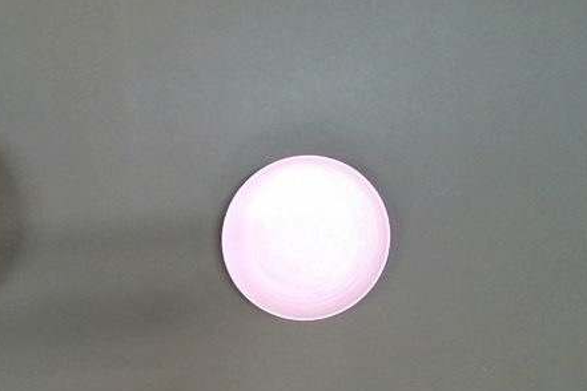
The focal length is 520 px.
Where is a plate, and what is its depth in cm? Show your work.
Position in the image: (305, 232)
Edges: (221, 238), (389, 238)
Span in pixels = 389 - 221 = 168 px
Real span ≈ 20.1 cm
Distance = focal length × real span / span in pixels = 520 × 20.1 / 168 = 62.2 cm
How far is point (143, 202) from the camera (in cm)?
62.8
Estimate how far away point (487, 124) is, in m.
0.608
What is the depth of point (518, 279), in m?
0.638
